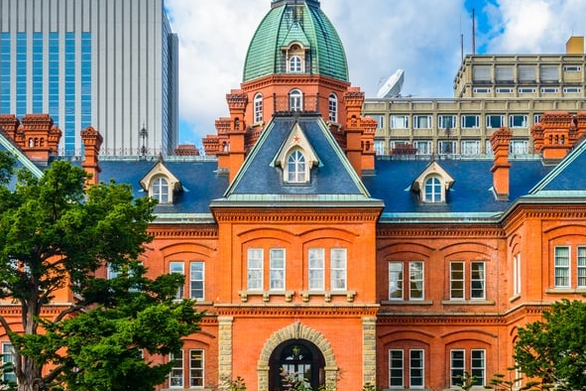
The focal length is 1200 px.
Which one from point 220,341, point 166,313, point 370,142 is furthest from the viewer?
point 370,142

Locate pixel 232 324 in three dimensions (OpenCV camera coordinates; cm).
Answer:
(-277, 589, 5498)

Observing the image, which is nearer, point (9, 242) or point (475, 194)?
point (9, 242)

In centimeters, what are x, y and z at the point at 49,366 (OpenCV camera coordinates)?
(-1060, 743, 5213)

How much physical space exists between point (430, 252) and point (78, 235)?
26.6m

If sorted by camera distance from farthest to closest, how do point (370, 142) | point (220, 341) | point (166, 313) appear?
point (370, 142)
point (220, 341)
point (166, 313)

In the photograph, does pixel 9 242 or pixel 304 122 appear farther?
pixel 304 122

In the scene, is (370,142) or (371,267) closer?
(371,267)

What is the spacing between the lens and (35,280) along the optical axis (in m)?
38.2

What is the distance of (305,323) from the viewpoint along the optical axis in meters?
55.0

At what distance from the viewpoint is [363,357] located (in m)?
54.3

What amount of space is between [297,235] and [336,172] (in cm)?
370

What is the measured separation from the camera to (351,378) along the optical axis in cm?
5431

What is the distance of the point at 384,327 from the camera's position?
59.4m

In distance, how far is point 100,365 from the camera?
116 feet

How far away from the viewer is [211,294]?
5969 cm

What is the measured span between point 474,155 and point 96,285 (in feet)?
107

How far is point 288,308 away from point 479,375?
35.8 ft

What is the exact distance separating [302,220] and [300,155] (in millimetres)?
3125

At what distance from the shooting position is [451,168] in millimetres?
63483

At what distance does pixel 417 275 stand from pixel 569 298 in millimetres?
8347

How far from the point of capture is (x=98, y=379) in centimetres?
3516

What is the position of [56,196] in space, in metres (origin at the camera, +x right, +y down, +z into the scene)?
(-7.41, 0.05, 37.60)
